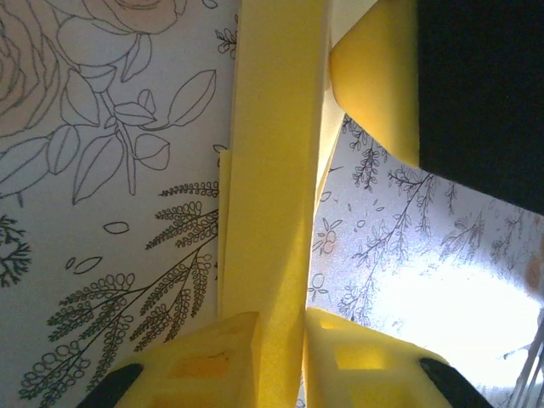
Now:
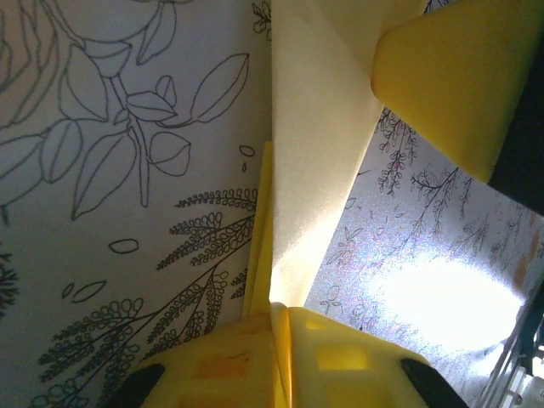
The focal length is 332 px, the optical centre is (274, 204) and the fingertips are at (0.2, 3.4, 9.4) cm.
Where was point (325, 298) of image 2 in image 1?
[310, 285]
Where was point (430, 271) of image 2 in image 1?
[423, 266]
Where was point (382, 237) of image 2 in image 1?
[364, 229]
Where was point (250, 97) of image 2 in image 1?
[219, 105]
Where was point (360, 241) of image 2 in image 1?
[341, 232]
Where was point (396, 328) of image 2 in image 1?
[392, 321]
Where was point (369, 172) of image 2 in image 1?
[342, 168]
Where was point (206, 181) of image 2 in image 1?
[185, 174]
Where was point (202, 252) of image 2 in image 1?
[186, 236]
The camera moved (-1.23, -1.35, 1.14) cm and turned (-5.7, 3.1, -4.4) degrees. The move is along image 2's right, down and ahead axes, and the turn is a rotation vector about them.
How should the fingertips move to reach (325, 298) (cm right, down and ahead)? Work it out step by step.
Same point in image 1: (310, 285)
Lens distortion: small
Without the rotation = (310, 285) rotated by (5.7, -3.1, 4.4) degrees = (286, 252)
Disparity in y = 252 - 298 = -46 px
Pixels from centre = 252 - 204 = 48 px
Depth = (focal length * move down - pixels from centre * move ahead) / disparity = (332 * (-1.35) - 48 * 1.14) / (-46) = (-448.2 - 54.72) / (-46) = -502.92 / (-46) = 10.9 cm
Right of the camera = (x - centre x) * depth / focal length = (325 - 274) * 10.9 / 332 = 1.7 cm
Down from the camera = (y - centre y) * depth / focal length = (298 - 204) * 10.9 / 332 = 3.1 cm
Offset = (right, down, depth) - fingertips = (1.7, 3.1, 10.9) - (0.2, 3.4, 9.4) = (1.5, -0.3, 1.5) cm
Is that point where the fingertips would close? no
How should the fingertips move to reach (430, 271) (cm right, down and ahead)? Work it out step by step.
Same point in image 1: (423, 266)
Lens distortion: small
Without the rotation = (423, 266) rotated by (5.7, -3.1, 4.4) degrees = (396, 241)
Disparity in x = 396 - 430 = -34 px
Pixels from centre = 396 - 274 = 122 px
Depth = (focal length * move right - pixels from centre * move ahead) / disparity = (332 * (-1.23) - 122 * 1.14) / (-34) = (-408.36 - 139.08) / (-34) = -547.44 / (-34) = 16.1 cm
Right of the camera = (x - centre x) * depth / focal length = (430 - 274) * 16.1 / 332 = 7.6 cm
Down from the camera = (y - centre y) * depth / focal length = (271 - 204) * 16.1 / 332 = 3.2 cm
Offset = (right, down, depth) - fingertips = (7.6, 3.2, 16.1) - (0.2, 3.4, 9.4) = (7.4, -0.2, 6.7) cm
Is that point where the fingertips would close? no
